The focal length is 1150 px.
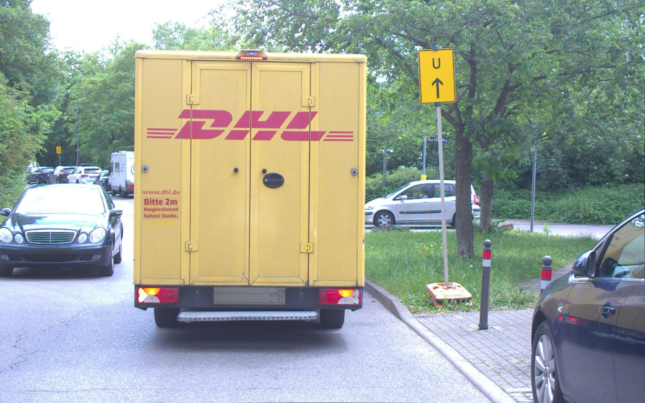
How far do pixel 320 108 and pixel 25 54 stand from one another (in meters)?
28.0

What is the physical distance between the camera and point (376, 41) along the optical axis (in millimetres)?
18865

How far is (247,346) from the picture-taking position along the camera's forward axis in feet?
34.4

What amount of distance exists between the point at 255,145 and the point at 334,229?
101 cm

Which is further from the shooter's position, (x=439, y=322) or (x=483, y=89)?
(x=483, y=89)

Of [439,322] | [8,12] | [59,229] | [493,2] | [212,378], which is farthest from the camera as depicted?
[8,12]

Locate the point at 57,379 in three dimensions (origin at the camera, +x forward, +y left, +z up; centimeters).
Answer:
(884, 202, -139)

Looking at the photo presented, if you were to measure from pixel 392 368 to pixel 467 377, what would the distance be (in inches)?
25.0

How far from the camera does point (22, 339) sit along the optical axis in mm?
10875

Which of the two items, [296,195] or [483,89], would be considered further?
[483,89]

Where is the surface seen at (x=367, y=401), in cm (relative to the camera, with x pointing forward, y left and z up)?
(800, -33, -141)

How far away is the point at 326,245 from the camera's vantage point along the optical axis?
1016 cm

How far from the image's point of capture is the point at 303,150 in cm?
1014

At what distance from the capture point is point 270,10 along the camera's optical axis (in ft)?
60.6

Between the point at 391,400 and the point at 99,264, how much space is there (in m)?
10.7

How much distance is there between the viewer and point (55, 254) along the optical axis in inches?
693

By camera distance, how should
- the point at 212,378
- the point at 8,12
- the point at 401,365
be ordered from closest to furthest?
the point at 212,378, the point at 401,365, the point at 8,12

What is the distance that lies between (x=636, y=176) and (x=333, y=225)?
32142 millimetres

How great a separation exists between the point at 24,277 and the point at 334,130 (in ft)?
29.4

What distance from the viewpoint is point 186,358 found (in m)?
9.78

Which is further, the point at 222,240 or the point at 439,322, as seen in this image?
the point at 439,322

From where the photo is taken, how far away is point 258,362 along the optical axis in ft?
31.8

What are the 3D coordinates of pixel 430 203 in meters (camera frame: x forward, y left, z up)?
(35.57, -3.42, -0.19)
